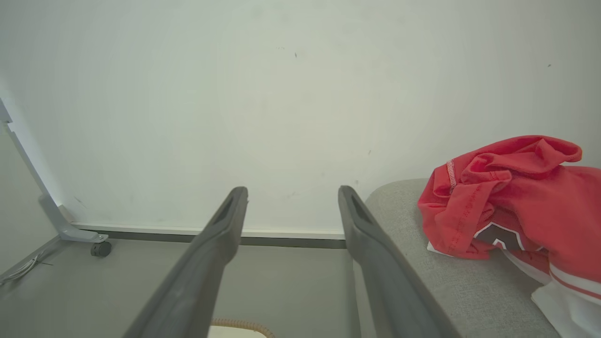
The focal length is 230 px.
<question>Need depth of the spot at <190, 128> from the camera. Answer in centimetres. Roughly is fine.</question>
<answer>~64 centimetres</answer>
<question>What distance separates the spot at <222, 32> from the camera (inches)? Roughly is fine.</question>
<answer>~20 inches</answer>
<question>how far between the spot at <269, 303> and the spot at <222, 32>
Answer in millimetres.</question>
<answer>~694 millimetres</answer>
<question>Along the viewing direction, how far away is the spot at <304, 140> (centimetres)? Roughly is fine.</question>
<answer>~62 centimetres</answer>
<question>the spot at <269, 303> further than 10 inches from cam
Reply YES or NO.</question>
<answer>YES</answer>
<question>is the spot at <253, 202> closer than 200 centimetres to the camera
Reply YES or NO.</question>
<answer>YES</answer>
